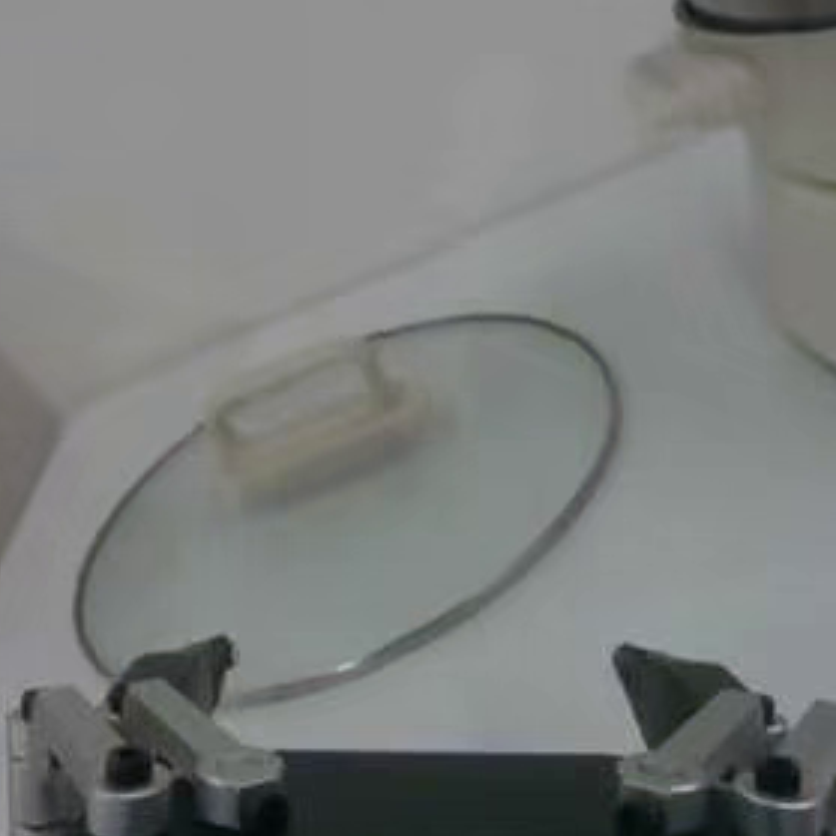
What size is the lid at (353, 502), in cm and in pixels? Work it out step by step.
Actual size ≈ 27.4 cm
Edges: (80, 631), (611, 381)
Apparent size = √((611 - 80)² + (631 - 381)²) = 587 px
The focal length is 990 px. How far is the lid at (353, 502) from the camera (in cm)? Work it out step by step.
Distance = focal length × actual size / apparent size = 990 × 27.4 / 587 = 46.2 cm
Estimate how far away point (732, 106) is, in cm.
33.8
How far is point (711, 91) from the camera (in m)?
0.340
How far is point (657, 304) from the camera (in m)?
0.498
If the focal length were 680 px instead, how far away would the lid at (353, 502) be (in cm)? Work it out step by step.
Distance = focal length × actual size / apparent size = 680 × 27.4 / 587 = 31.7 cm
